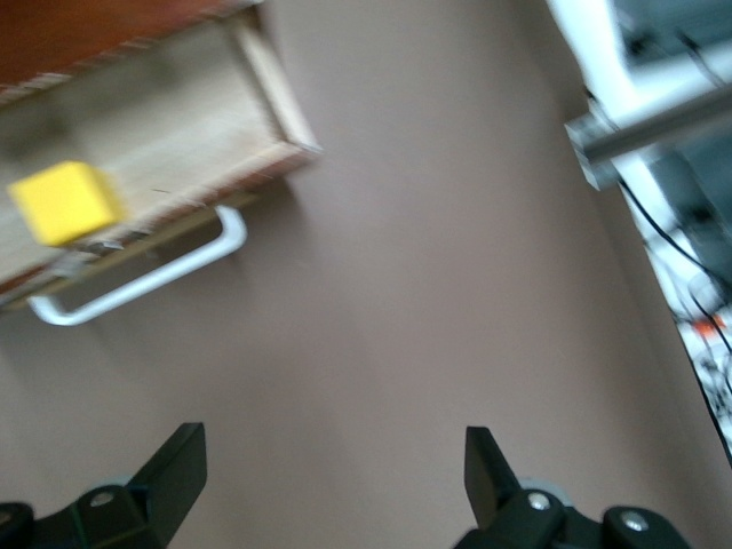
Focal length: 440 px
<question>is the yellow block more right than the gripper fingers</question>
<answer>Nope</answer>
